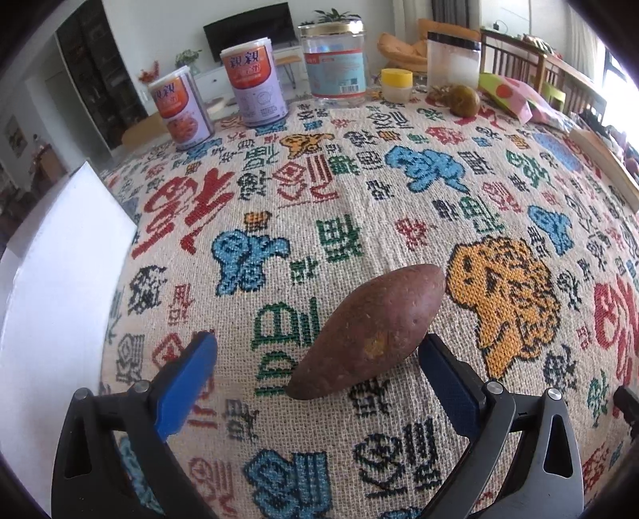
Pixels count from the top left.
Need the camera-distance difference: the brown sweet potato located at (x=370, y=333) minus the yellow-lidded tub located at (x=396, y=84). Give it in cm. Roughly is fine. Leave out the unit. -17
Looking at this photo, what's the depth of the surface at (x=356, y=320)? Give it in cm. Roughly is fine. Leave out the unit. 10
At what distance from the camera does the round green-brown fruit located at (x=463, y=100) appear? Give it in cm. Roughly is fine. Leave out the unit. 22
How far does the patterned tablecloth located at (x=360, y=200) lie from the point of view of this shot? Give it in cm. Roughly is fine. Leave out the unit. 18
